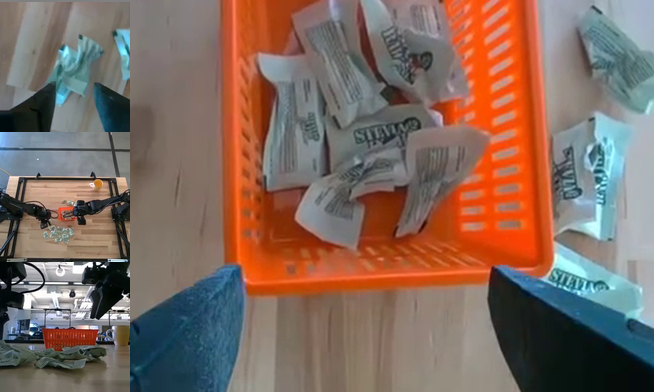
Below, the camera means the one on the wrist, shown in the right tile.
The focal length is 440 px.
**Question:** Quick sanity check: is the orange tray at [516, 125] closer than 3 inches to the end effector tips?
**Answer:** no

